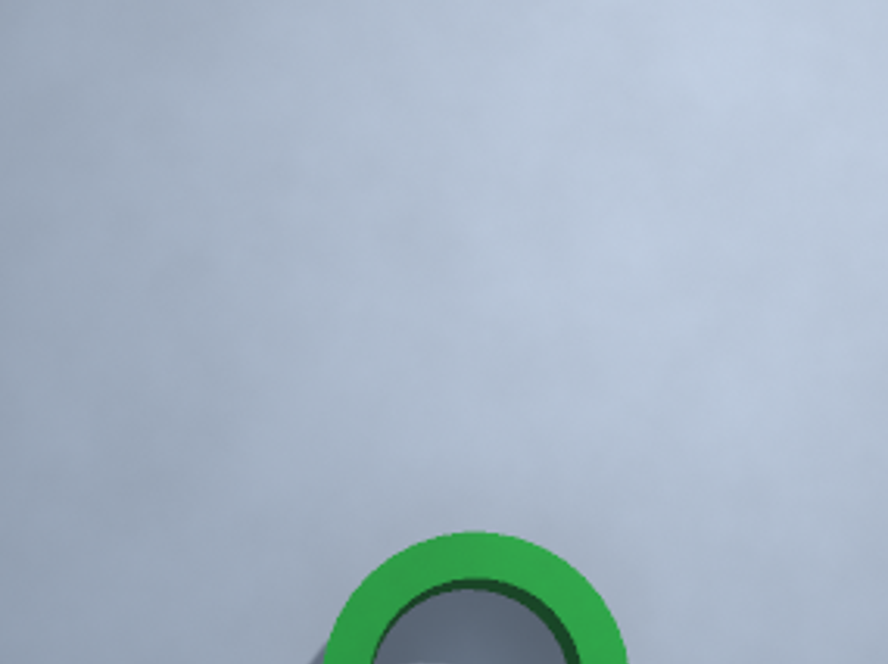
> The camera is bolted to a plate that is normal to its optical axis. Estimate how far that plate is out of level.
14°
